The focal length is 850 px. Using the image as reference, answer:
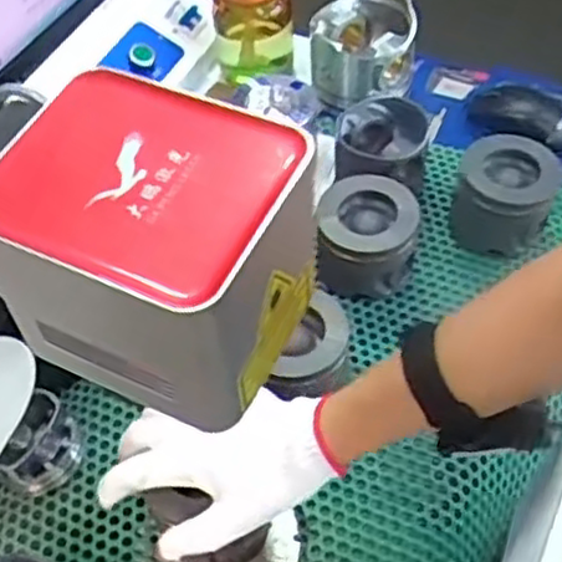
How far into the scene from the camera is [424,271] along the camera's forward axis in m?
0.81

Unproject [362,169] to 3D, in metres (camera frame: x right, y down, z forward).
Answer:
(0.077, -0.105, 0.811)

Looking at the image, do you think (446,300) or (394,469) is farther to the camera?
(446,300)

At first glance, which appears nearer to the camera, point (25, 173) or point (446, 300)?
point (25, 173)

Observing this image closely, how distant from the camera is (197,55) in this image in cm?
102.7

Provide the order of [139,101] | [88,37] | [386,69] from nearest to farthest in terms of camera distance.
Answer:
1. [139,101]
2. [386,69]
3. [88,37]

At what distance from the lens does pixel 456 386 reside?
1.607 feet

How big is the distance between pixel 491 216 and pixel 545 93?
271 millimetres

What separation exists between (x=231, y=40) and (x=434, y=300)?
0.42m

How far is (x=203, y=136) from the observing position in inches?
13.87

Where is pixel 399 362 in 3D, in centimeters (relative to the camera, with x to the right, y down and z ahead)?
(7.4, 5.1, 53.9)

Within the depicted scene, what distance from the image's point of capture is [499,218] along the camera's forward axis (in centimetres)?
79.7

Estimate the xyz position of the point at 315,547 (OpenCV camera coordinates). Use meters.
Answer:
(0.026, 0.205, 0.654)

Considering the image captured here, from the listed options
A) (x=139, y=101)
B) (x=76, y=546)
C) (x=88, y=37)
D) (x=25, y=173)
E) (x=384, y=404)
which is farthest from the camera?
(x=88, y=37)

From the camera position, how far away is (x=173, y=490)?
57.1 centimetres

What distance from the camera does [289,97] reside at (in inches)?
34.63

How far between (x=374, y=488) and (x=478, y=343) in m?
0.24

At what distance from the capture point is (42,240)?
12.27 inches

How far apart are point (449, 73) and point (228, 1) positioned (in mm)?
282

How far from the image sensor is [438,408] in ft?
1.68

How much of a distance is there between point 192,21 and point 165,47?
0.180 feet

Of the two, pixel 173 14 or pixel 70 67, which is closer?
pixel 173 14

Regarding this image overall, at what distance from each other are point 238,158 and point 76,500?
1.416 ft
